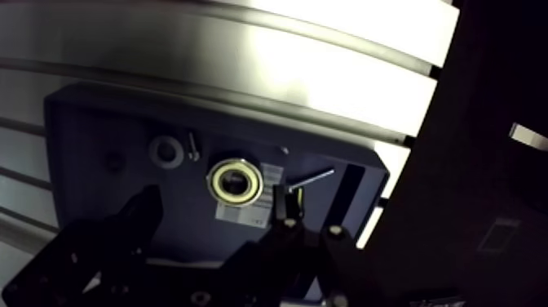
How much farther into the scene does the surface at x=492, y=197 lie than the surface at x=160, y=104? -> 120.0 centimeters
What is the depth value of the surface at x=290, y=40? -> 16.6 centimeters
What's the depth to the surface at x=64, y=70? -> 17.1 centimeters
Farther one, the surface at x=292, y=191 or the surface at x=327, y=15? -> The surface at x=292, y=191
How far back from the lens is the surface at x=139, y=123? -> 18.2 centimeters
